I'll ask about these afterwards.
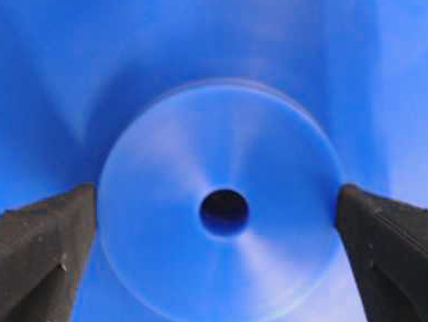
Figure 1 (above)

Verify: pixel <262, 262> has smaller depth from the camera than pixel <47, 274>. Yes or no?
No

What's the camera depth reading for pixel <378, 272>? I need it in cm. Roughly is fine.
14 centimetres

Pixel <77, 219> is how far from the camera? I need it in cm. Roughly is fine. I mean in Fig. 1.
15 centimetres

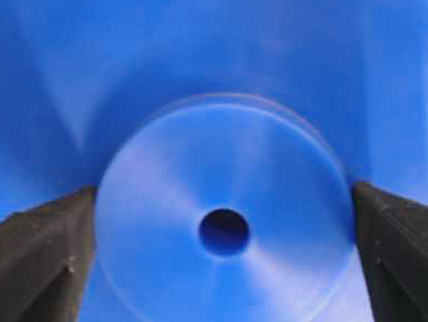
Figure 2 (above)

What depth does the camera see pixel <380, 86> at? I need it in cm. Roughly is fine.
16 centimetres

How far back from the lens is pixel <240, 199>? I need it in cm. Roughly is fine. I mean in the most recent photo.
16 centimetres

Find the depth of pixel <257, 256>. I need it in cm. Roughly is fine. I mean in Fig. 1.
17 centimetres

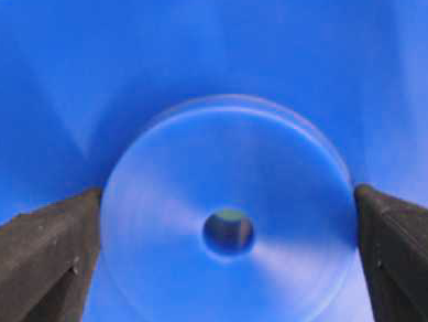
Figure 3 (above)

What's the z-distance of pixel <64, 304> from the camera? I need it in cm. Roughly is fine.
15 centimetres

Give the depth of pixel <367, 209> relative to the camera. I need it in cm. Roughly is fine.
14 centimetres

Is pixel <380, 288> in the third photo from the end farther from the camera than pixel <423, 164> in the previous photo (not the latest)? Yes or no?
No

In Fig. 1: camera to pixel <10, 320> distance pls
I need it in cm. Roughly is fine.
14 centimetres

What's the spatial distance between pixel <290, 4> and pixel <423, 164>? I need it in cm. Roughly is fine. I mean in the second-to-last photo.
5 centimetres

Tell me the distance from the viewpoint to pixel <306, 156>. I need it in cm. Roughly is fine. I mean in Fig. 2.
15 centimetres

